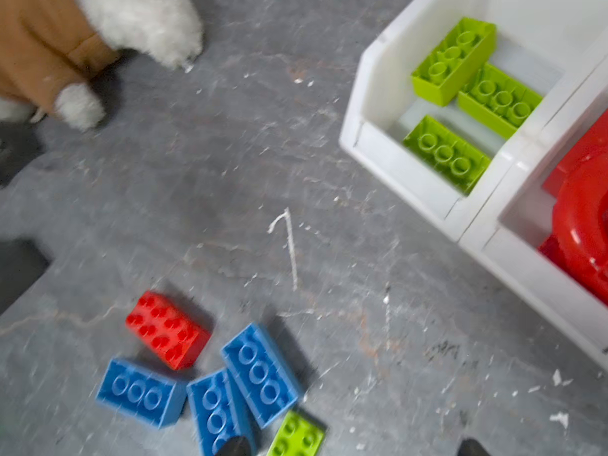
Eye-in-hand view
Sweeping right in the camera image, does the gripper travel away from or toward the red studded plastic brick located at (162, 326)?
Away from
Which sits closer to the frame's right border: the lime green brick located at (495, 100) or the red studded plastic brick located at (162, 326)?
The lime green brick
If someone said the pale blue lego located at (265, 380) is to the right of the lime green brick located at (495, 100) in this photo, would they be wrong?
Yes
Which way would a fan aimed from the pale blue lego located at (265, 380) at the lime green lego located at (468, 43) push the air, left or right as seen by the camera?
Right
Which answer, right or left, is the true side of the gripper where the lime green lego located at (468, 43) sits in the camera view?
Right
